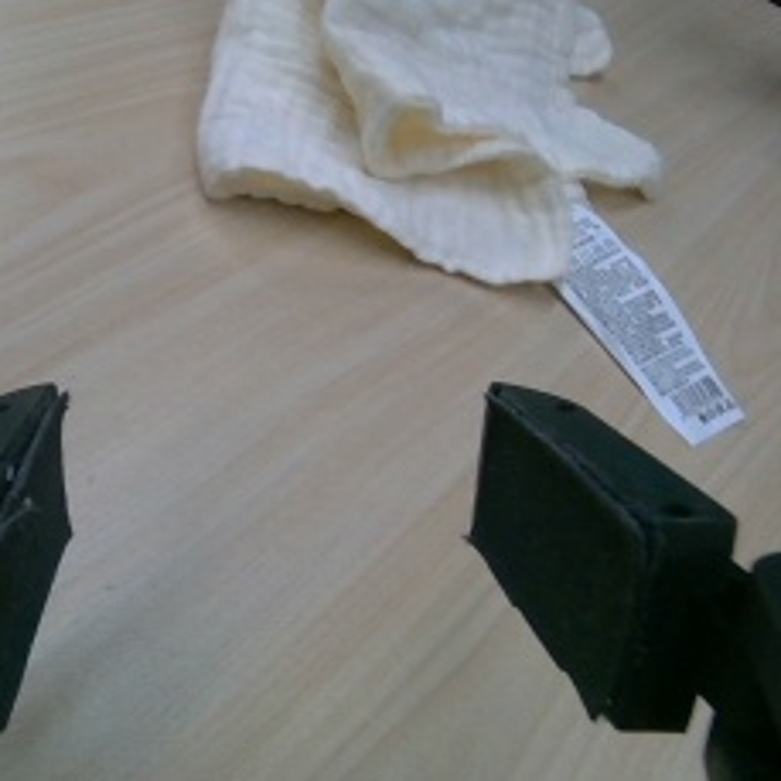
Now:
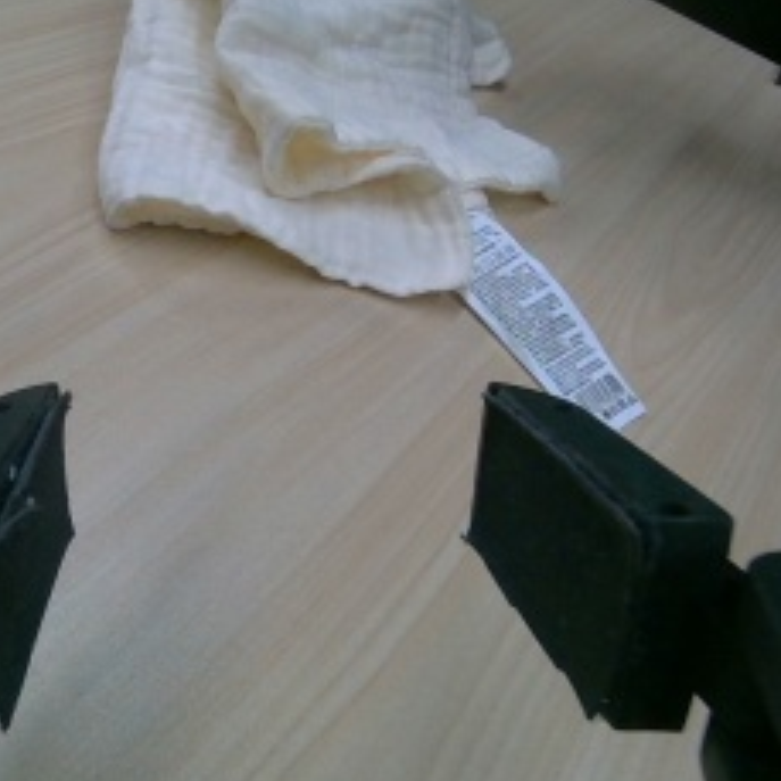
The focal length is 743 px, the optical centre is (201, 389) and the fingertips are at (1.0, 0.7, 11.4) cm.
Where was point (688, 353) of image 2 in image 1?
out of view
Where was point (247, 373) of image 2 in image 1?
[341, 350]
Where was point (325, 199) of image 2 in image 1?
[423, 182]
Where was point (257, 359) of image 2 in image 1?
[352, 337]
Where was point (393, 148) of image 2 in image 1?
[497, 133]
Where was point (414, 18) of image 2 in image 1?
[518, 3]
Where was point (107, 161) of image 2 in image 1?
[207, 131]
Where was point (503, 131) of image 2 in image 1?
[602, 123]
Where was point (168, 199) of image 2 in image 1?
[270, 172]
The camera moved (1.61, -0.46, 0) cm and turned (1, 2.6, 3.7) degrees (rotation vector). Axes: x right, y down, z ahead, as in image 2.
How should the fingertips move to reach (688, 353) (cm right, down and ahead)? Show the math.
Same point in image 1: out of view, so can't triangulate
Depth by eye ≈ 25.8 cm
Right of the camera ≈ 17.1 cm
Down from the camera ≈ -1.2 cm
From the fingertips = (right, down, depth) − fingertips = (17.1, -1.2, 25.8) − (1.0, 0.7, 11.4) = (16.1, -1.9, 14.4) cm
Between the fingers? no
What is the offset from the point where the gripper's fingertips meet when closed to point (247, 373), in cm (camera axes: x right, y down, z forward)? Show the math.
Same point in image 1: (341, 350)
Lens distortion: small
Without the rotation = (341, 350) rotated by (-1, -2.6, -3.7) degrees = (304, 355)
Parallax in x = 304 − 247 = 57 px
Pixels from centre = 304 − 201 = 103 px
Depth = (focal length × move right − pixels from centre × move ahead) ÷ parallax = (743 × 1.61 − 103 × 0) ÷ 57 = (1196.23 − 0) ÷ 57 = 1196.23 ÷ 57 = 21.0 cm
Right of the camera = (x − centre x) × depth ÷ focal length = (247 − 201) × 21.0 ÷ 743 = 1.3 cm
Down from the camera = (y − centre y) × depth ÷ focal length = (373 − 389) × 21.0 ÷ 743 = -0.5 cm
From the fingertips = (right, down, depth) − fingertips = (1.3, -0.5, 21.0) − (1.0, 0.7, 11.4) = (0.3, -1.2, 9.6) cm
Between the fingers? no
